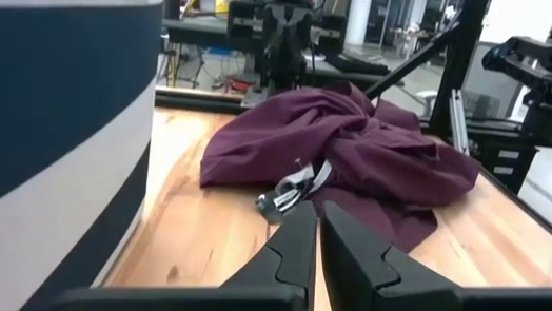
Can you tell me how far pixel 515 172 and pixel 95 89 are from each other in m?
0.962

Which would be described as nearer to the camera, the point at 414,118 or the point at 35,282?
the point at 35,282

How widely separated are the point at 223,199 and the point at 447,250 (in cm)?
27.8

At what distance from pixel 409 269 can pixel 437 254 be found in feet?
1.193

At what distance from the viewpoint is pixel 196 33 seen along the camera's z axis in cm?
122.9

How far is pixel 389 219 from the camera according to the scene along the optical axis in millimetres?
409

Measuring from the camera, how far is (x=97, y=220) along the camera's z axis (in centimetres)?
23.4

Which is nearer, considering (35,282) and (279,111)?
(35,282)

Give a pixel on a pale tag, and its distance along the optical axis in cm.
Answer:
(290, 188), 44.0 cm

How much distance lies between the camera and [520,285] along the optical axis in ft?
1.126

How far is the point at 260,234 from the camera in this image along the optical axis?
15.13 inches

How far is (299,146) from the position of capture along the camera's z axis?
1.467 feet

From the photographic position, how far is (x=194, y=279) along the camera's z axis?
1.028ft

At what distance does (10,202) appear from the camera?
134mm

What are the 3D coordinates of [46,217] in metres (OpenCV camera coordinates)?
(-0.109, 0.030, 0.164)

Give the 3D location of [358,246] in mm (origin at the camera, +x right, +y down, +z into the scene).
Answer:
(18, 20, 73)

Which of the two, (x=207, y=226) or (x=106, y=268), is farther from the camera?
(x=207, y=226)

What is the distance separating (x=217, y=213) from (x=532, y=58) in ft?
3.129
